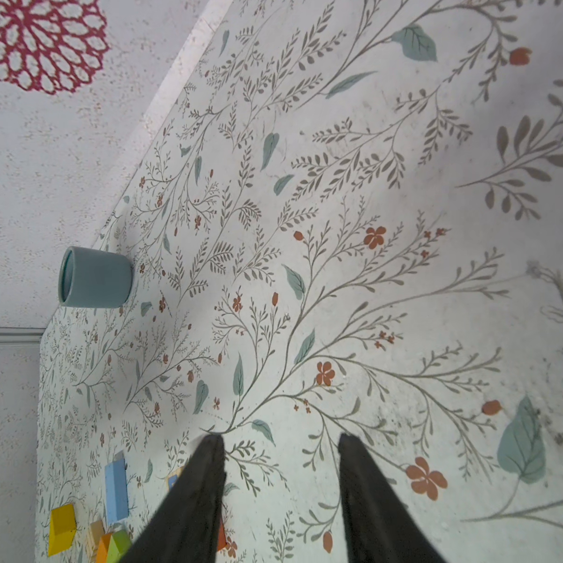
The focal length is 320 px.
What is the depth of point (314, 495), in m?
0.206
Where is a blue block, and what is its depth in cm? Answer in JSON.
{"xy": [117, 483], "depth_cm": 38.3}
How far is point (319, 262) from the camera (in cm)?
22.6
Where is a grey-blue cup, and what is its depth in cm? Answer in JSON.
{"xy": [95, 272], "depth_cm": 41.1}
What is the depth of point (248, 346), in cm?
26.7
